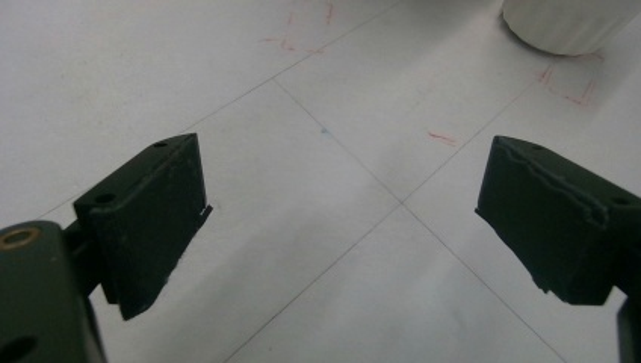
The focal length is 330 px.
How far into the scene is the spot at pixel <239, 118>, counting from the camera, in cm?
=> 16.1 cm
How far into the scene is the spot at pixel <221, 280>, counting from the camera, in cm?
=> 12.7 cm
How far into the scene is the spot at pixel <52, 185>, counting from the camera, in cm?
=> 14.1 cm
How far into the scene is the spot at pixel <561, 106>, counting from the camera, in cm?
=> 17.3 cm
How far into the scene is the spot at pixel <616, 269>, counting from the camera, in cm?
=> 6.1 cm
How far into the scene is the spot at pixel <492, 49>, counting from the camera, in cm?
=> 19.1 cm
